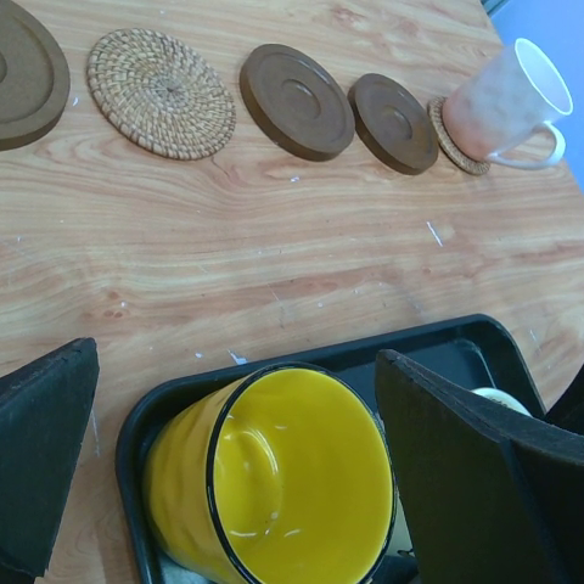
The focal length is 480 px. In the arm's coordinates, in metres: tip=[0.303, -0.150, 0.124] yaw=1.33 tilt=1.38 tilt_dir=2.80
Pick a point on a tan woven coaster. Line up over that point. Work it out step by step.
Tan woven coaster: pixel (153, 88)
Going straight down, the gripper lands at: (141, 415)
Offset right in the picture ~ -0.017 m (as if seen from straight overhead; perspective puts the point's pixel right of the landing spot)
Offset up in the picture ~ 0.220 m
Picture right, in the arm's axes = (cos(yaw), sin(yaw)) = (cos(1.33), sin(1.33)) = (0.238, 0.971)
Picture up, in the arm's axes = (-sin(yaw), cos(yaw)) = (-0.971, 0.238)
Move = offset right * picture right + offset up * picture up = -0.017 * (0.238, 0.971) + 0.220 * (-0.971, 0.238) = (-0.218, 0.036) m
New position = tip + move = (0.303, -0.150) + (-0.218, 0.036) = (0.085, -0.114) m
Distance to move = sqrt((-0.218)**2 + 0.036**2) = 0.221 m
Already lined up (within 0.02 m)? 0.221 >= 0.02, so no
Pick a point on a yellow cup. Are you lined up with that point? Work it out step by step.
Yellow cup: pixel (270, 479)
Going straight down, the gripper lands at: (141, 415)
Offset right in the picture ~ 0.078 m
Offset up in the picture ~ -0.022 m
Picture right, in the arm's axes = (cos(yaw), sin(yaw)) = (cos(1.33), sin(1.33)) = (0.238, 0.971)
Picture up, in the arm's axes = (-sin(yaw), cos(yaw)) = (-0.971, 0.238)
Move = offset right * picture right + offset up * picture up = 0.078 * (0.238, 0.971) + (-0.022) * (-0.971, 0.238) = (0.040, 0.071) m
New position = tip + move = (0.303, -0.150) + (0.040, 0.071) = (0.343, -0.079) m
Distance to move = sqrt(0.040**2 + 0.071**2) = 0.081 m
Lined up (within 0.02 m)? 0.081 >= 0.02, so no
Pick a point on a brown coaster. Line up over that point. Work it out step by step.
Brown coaster: pixel (295, 100)
Going straight down, the gripper lands at: (141, 415)
Offset right in the picture ~ 0.099 m
Offset up in the picture ~ 0.272 m
Picture right, in the arm's axes = (cos(yaw), sin(yaw)) = (cos(1.33), sin(1.33)) = (0.238, 0.971)
Picture up, in the arm's axes = (-sin(yaw), cos(yaw)) = (-0.971, 0.238)
Move = offset right * picture right + offset up * picture up = 0.099 * (0.238, 0.971) + 0.272 * (-0.971, 0.238) = (-0.241, 0.161) m
New position = tip + move = (0.303, -0.150) + (-0.241, 0.161) = (0.062, 0.011) m
Distance to move = sqrt((-0.241)**2 + 0.161**2) = 0.290 m
Already lined up (within 0.02 m)? 0.290 >= 0.02, so no
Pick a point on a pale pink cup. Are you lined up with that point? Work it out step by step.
Pale pink cup: pixel (514, 100)
Going straight down, the gripper lands at: (141, 415)
Offset right in the picture ~ 0.300 m
Offset up in the picture ~ 0.320 m
Picture right, in the arm's axes = (cos(yaw), sin(yaw)) = (cos(1.33), sin(1.33)) = (0.238, 0.971)
Picture up, in the arm's axes = (-sin(yaw), cos(yaw)) = (-0.971, 0.238)
Move = offset right * picture right + offset up * picture up = 0.300 * (0.238, 0.971) + 0.320 * (-0.971, 0.238) = (-0.239, 0.367) m
New position = tip + move = (0.303, -0.150) + (-0.239, 0.367) = (0.064, 0.217) m
Distance to move = sqrt((-0.239)**2 + 0.367**2) = 0.438 m
Lined up (within 0.02 m)? 0.438 >= 0.02, so no
